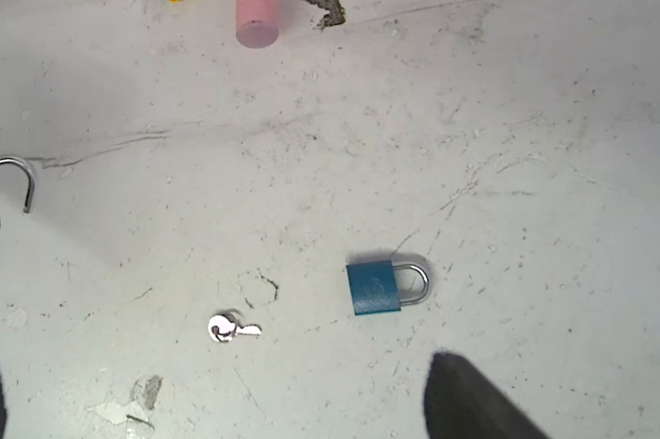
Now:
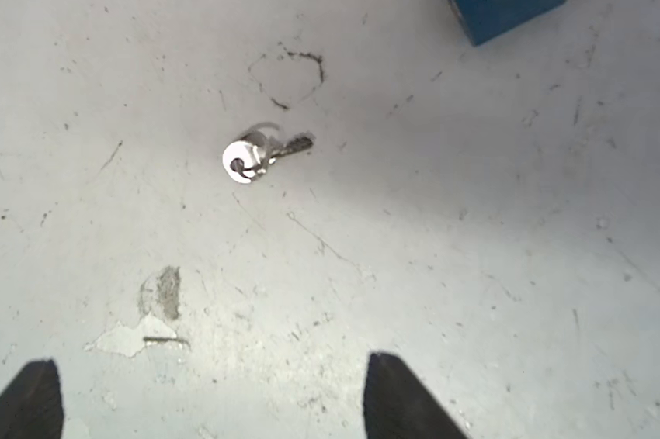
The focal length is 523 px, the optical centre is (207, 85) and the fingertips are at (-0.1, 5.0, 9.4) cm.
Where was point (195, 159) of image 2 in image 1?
[192, 316]
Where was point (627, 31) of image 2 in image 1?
[428, 336]
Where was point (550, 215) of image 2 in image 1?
[370, 420]
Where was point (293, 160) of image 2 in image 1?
[247, 338]
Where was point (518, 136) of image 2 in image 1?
[365, 371]
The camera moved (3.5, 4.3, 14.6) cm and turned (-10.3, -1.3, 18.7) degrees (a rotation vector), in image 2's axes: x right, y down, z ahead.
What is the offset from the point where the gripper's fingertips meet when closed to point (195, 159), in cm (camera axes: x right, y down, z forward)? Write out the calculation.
Same point in image 1: (192, 316)
Lens distortion: small, but non-square pixels can throw off triangulation
Estimated depth ≈ 18.5 cm
Right of the camera ≈ -0.4 cm
Down from the camera ≈ 2.4 cm
Offset = (right, down, depth) - fingertips = (-0.4, 2.4, 18.5) - (-0.1, 5.0, 9.4) = (-0.3, -2.6, 9.1) cm
Is that point where the fingertips would close? no
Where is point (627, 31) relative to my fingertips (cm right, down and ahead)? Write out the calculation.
Same point in image 1: (428, 336)
Lens distortion: small
Corrected for the turn = (428, 336) rotated by (10.3, 1.3, -18.7) degrees = (481, 152)
Parallax in x = 481 - 627 = -146 px
Pixels from centre = 481 - 207 = 274 px
Depth = (focal length * move right - pixels from centre * move ahead) / parallax = (523 * 3.5 - 274 * 14.6) / (-146) = (1830.5 - 4000.4) / (-146) = -2169.9 / (-146) = 14.9 cm
Right of the camera = (x - centre x) * depth / focal length = (627 - 207) * 14.9 / 523 = 12.0 cm
Down from the camera = (y - centre y) * depth / focal length = (31 - 85) * 14.9 / 523 = -1.5 cm
Offset = (right, down, depth) - fingertips = (12.0, -1.5, 14.9) - (-0.1, 5.0, 9.4) = (12.1, -6.5, 5.5) cm
Is that point where the fingertips would close? no
